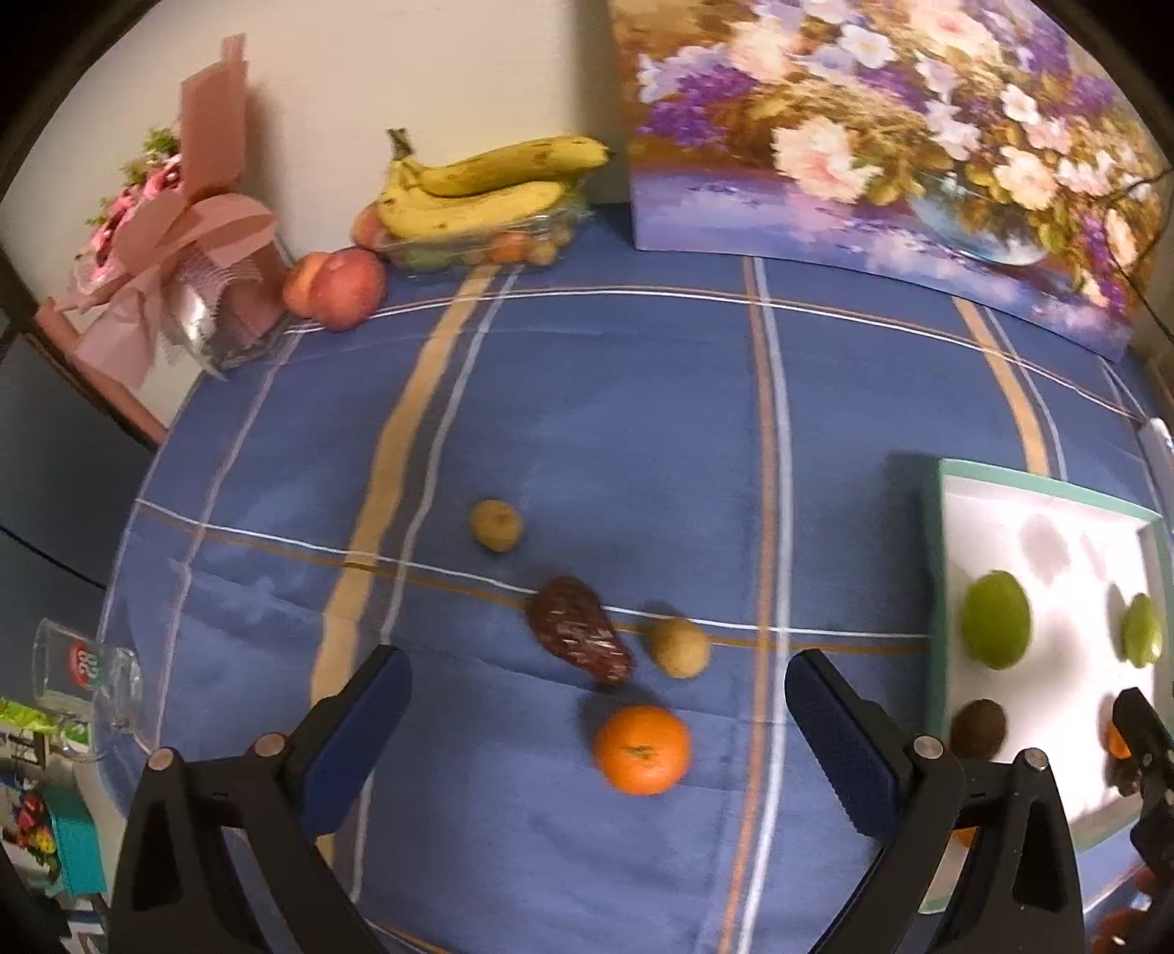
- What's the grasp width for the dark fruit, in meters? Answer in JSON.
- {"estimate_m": 0.030}
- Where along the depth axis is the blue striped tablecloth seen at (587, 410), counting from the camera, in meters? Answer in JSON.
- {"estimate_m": 0.262}
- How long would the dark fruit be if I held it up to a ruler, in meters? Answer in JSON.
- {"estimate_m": 0.053}
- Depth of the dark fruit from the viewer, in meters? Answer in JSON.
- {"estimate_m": 0.187}
